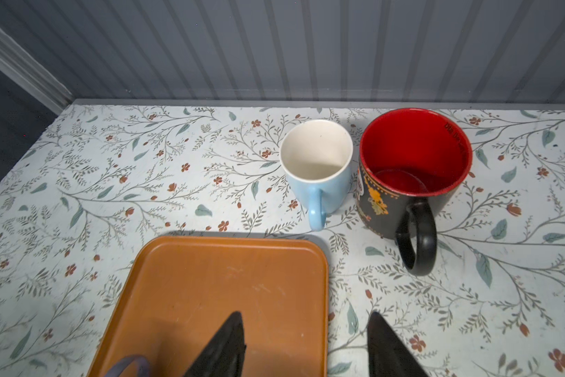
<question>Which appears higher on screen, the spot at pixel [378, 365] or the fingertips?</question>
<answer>the fingertips</answer>
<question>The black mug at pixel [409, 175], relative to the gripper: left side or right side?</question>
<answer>right</answer>
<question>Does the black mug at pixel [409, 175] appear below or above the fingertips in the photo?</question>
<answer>above</answer>
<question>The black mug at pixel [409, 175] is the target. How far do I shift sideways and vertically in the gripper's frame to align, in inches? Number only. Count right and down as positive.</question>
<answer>[5.9, 1.7]</answer>
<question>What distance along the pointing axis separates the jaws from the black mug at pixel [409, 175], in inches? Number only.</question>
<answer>9.4</answer>
